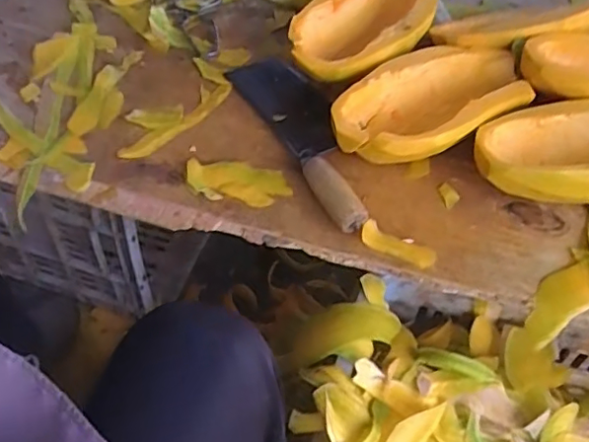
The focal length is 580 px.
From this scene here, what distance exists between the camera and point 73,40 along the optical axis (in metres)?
0.652

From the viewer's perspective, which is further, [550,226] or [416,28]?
[416,28]

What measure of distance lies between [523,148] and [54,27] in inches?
21.73

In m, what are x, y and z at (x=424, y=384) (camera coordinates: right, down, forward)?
(0.116, 0.146, 0.518)

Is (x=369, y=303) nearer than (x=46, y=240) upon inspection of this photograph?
Yes

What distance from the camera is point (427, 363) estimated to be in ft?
1.730

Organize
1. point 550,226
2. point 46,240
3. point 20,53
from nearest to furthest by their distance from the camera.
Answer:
point 550,226 → point 20,53 → point 46,240

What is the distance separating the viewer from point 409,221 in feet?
1.808

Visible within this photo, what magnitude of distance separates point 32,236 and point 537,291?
59.5 centimetres

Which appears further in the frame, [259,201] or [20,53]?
[20,53]

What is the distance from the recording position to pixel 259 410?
14.96 inches

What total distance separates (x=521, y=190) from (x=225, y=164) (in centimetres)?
28.0

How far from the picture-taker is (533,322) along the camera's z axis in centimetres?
49.7

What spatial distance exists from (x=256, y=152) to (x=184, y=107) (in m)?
0.105

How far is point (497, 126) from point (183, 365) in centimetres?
38.2

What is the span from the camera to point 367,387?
0.504m

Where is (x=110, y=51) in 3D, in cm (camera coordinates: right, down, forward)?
(-21.0, -19.4, 66.6)

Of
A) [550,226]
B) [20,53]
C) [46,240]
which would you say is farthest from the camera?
[46,240]

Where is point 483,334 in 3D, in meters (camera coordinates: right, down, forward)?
(0.189, 0.114, 0.579)

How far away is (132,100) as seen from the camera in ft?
2.071

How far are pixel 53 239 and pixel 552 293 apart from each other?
1.882ft

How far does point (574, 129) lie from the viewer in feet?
1.909

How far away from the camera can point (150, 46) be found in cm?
67.9
